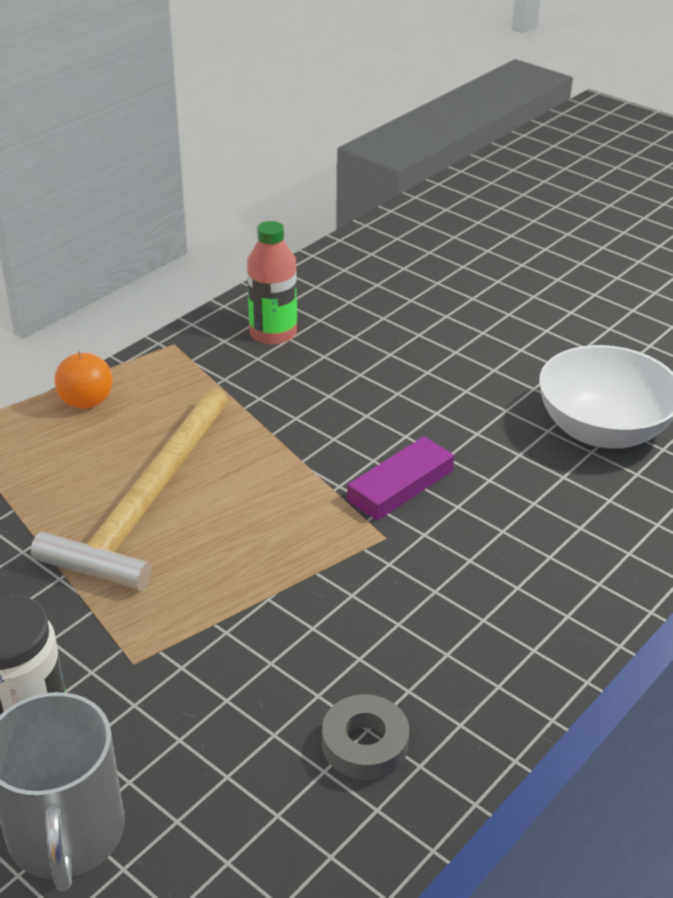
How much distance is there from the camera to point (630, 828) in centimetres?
90.7

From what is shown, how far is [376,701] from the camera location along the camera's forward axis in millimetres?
1005

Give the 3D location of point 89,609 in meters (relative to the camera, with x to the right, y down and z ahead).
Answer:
(-0.220, 0.144, 1.106)

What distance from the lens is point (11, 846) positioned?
2.934 feet

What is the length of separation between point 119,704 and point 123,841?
0.429ft

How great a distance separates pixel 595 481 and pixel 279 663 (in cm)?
39.5

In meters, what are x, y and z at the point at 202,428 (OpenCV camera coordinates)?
(-0.138, -0.021, 1.283)

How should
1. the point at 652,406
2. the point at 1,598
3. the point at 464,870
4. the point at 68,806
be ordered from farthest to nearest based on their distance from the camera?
the point at 652,406 → the point at 1,598 → the point at 68,806 → the point at 464,870

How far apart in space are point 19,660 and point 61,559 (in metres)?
0.225

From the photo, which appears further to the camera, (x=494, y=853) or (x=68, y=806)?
(x=68, y=806)

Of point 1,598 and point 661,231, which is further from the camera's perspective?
point 661,231

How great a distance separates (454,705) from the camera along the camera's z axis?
40.41 inches

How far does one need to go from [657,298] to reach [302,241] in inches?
65.69

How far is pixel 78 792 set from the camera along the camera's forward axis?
847 mm

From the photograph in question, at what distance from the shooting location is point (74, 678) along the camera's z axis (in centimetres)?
104.5

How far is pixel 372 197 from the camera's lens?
8.321 ft

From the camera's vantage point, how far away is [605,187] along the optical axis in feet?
5.752
